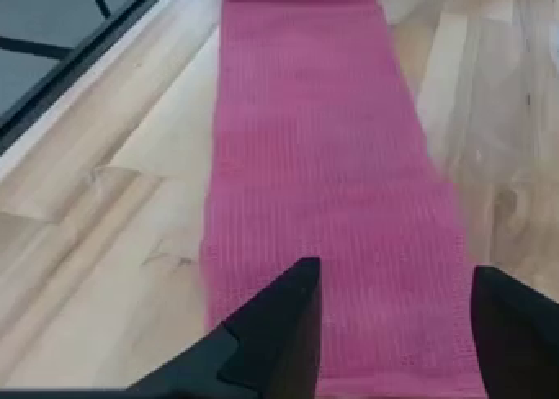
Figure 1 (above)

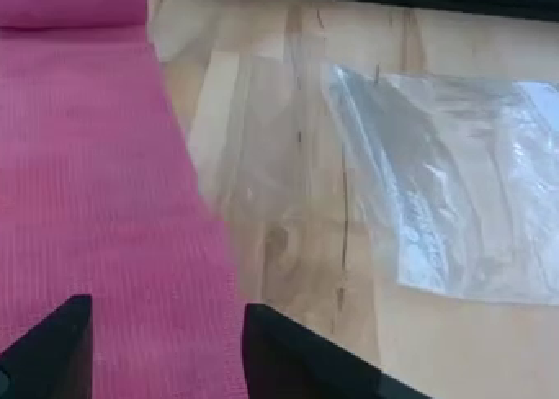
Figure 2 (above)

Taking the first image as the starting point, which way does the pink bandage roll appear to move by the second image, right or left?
left
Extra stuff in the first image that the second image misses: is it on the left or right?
left
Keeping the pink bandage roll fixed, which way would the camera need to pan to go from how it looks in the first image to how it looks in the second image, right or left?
right
